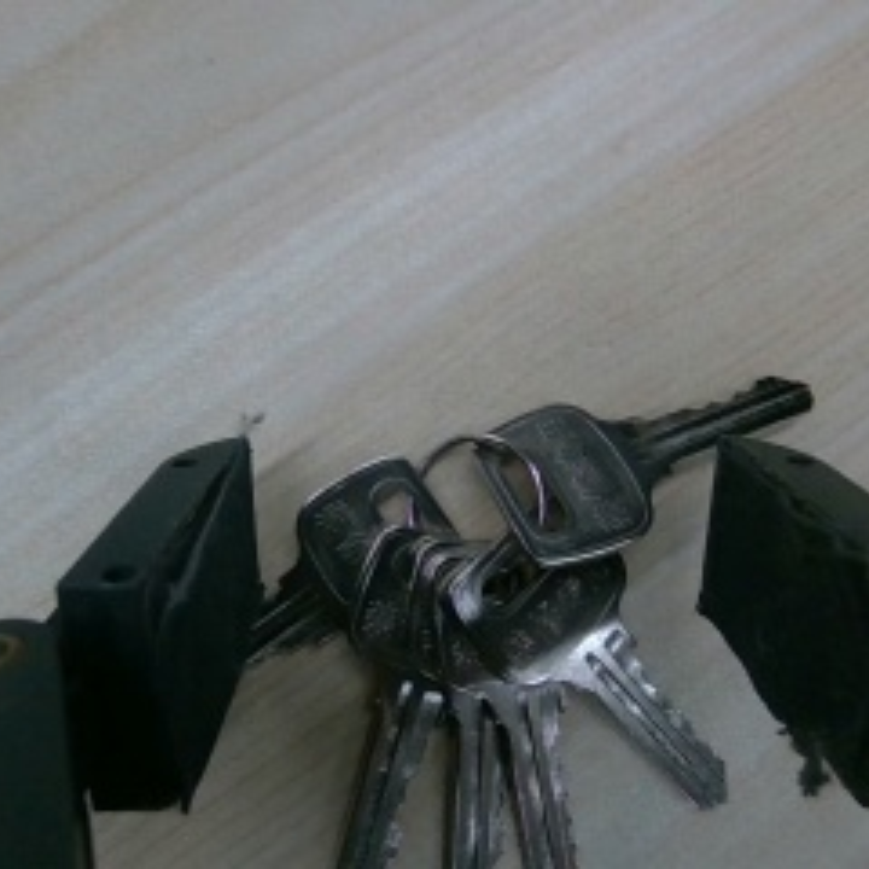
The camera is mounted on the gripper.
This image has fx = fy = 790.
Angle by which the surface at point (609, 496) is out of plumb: 68 degrees
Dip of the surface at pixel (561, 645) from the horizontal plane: 12 degrees
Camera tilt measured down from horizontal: 84 degrees
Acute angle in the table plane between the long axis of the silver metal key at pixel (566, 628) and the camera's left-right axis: 34 degrees
